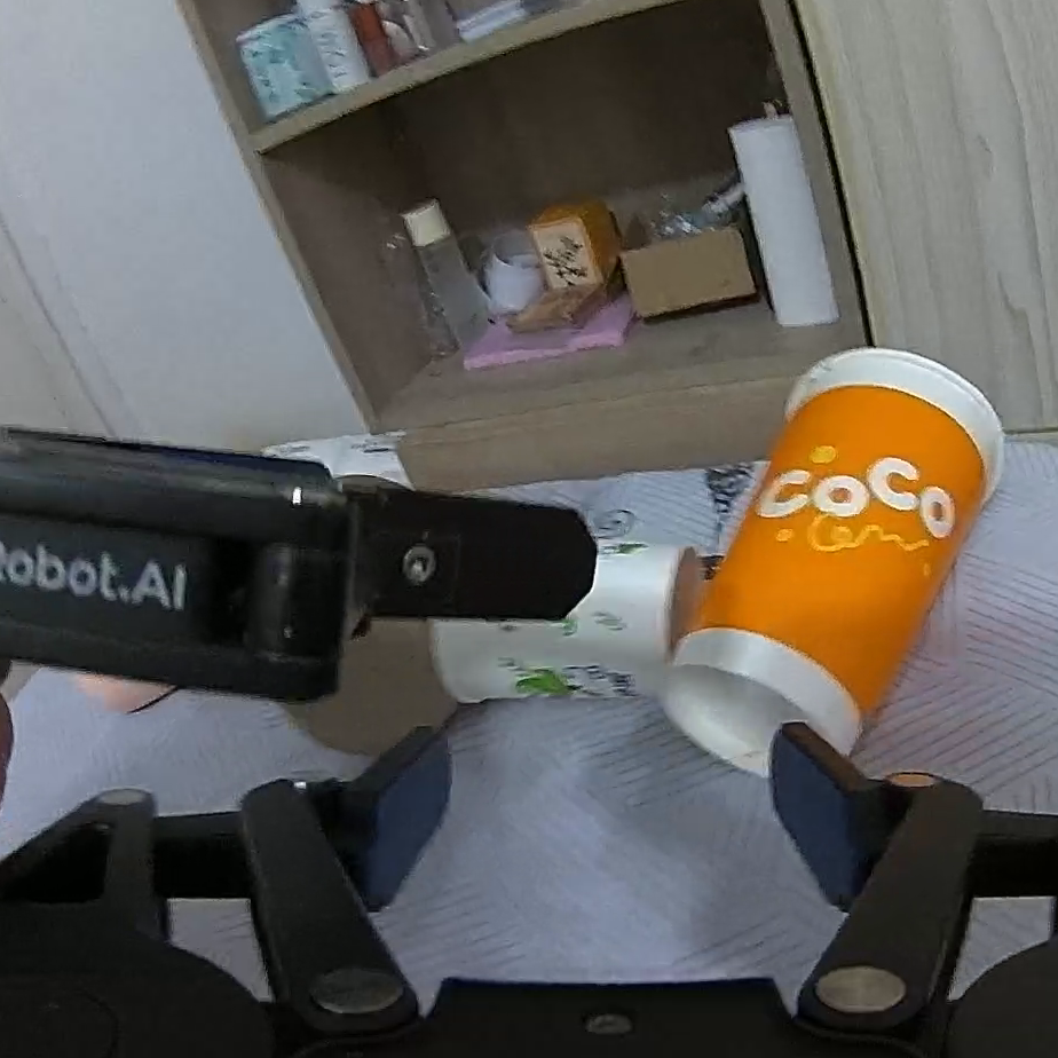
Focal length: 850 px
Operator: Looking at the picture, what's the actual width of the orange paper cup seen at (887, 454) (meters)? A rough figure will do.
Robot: 0.06
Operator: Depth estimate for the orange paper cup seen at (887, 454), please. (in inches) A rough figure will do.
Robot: 10
